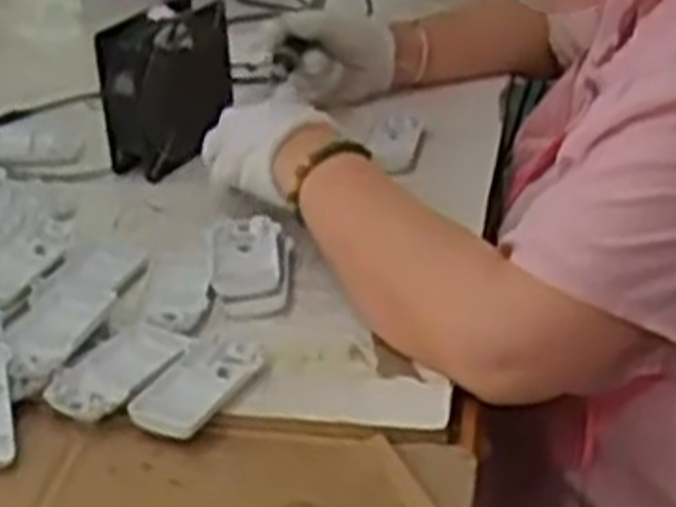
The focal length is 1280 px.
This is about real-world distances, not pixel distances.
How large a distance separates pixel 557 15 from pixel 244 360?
1.390 ft

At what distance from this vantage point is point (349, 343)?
79.1cm

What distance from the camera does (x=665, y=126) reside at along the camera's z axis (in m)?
0.734

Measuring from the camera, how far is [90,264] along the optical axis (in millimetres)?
860

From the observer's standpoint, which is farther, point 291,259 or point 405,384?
point 291,259

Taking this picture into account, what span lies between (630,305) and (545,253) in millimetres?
57

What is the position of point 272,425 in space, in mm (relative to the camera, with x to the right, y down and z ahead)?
(-37, 99, 728)

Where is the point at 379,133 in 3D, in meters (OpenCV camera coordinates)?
(0.033, -0.094, 1.022)

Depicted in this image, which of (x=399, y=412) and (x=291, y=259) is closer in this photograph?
(x=399, y=412)

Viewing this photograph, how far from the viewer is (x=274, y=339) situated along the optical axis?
788 mm

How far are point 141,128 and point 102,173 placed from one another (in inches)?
1.97

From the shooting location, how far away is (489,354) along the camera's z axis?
0.738 m

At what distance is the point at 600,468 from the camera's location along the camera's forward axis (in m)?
0.888

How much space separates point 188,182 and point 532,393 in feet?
1.115

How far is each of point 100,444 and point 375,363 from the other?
6.66 inches

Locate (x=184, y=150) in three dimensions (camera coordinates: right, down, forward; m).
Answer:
(-0.118, -0.079, 1.000)

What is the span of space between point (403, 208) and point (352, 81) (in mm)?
297

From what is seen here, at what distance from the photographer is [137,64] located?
0.951 m

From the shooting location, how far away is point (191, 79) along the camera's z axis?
1016 mm

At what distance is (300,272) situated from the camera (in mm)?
857
